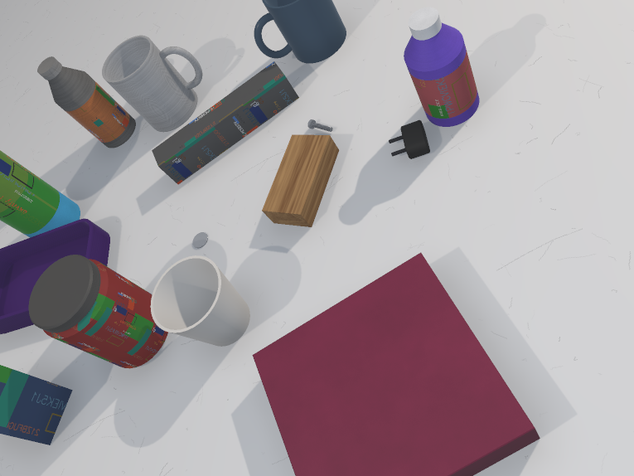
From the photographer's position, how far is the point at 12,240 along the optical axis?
2.885 feet

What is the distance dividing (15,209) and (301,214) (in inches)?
15.62

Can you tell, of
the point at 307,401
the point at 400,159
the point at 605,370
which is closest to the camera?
the point at 605,370

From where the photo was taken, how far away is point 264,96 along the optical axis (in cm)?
74.4

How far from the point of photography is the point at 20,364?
2.448 ft

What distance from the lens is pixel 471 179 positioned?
1.981 feet

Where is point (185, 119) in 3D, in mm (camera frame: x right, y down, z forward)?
(-192, -173, 841)

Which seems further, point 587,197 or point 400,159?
point 400,159

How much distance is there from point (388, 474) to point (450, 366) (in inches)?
3.90

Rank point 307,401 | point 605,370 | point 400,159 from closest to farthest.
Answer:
1. point 605,370
2. point 307,401
3. point 400,159

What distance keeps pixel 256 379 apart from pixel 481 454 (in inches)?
9.66

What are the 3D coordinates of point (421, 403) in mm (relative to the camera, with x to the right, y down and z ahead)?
(85, 135, 474)

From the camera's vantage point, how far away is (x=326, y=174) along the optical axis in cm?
67.7

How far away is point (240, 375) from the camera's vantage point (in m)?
0.606

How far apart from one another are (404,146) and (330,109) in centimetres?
14.5

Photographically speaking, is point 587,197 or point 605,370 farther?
point 587,197

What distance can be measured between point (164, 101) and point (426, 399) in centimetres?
55.3

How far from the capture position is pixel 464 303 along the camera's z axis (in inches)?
21.41

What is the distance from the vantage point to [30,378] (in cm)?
63.8

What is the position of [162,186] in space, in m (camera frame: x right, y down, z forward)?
(-0.214, -0.071, 0.798)

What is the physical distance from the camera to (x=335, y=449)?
0.485 metres

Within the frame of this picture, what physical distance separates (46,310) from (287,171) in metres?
0.295

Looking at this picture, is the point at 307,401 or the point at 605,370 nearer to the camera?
the point at 605,370
